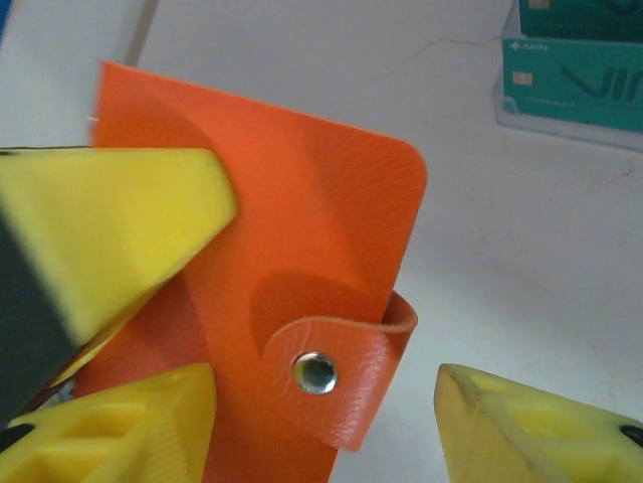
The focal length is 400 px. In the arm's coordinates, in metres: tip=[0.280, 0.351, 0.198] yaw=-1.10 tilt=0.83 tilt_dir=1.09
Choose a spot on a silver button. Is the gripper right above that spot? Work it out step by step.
Silver button: at (313, 369)
Going straight down, the gripper lands at: (325, 382)
Error right in the picture ≈ 0.006 m (measured parallel to the ground, though from here the point appears left of the landing spot)
Error up in the picture ≈ 0.005 m
Picture right, in the arm's axes = (cos(yaw), sin(yaw)) = (cos(-1.10), sin(-1.10)) = (0.454, -0.891)
Picture up, in the arm's axes = (-sin(yaw), cos(yaw)) = (0.891, 0.454)
Move = error right · picture right + error up · picture up = 0.006 · (0.454, -0.891) + 0.005 · (0.891, 0.454) = (0.007, -0.003) m
Goal = tip + move = (0.280, 0.351) + (0.007, -0.003) = (0.287, 0.348) m
Length of the move = √(0.007² + (-0.003)²) = 0.008 m
Lined up (within 0.02 m)? 0.008 < 0.02, so yes
